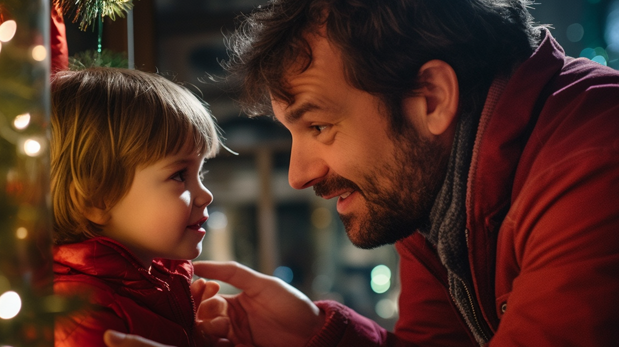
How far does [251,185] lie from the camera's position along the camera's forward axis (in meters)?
3.88

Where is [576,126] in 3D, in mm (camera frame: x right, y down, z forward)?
(380, -66, 830)

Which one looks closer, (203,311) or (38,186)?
(38,186)

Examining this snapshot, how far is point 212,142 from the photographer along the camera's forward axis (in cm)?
110

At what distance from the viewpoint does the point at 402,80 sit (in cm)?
110

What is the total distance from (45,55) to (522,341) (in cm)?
63

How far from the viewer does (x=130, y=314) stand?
85 centimetres

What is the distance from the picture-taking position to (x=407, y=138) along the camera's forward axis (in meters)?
1.11

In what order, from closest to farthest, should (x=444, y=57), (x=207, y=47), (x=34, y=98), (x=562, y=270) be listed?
1. (x=34, y=98)
2. (x=562, y=270)
3. (x=444, y=57)
4. (x=207, y=47)

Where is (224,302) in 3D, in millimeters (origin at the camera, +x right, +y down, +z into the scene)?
(-177, 268, 1166)

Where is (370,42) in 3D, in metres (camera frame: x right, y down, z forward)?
(0.11, -0.25, 1.10)

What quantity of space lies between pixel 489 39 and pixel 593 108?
0.33m

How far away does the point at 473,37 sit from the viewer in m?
1.11

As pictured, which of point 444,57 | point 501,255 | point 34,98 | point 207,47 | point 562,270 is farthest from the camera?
point 207,47

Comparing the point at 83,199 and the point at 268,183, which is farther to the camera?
the point at 268,183

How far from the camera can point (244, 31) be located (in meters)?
1.37

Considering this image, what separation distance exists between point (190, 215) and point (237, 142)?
9.09 ft

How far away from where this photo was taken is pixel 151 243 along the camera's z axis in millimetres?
980

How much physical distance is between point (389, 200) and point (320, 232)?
287cm

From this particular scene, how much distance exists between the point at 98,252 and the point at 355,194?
0.51 m

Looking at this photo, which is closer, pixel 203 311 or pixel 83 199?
pixel 83 199

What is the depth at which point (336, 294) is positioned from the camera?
3.92m

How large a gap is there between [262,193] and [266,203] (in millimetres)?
72
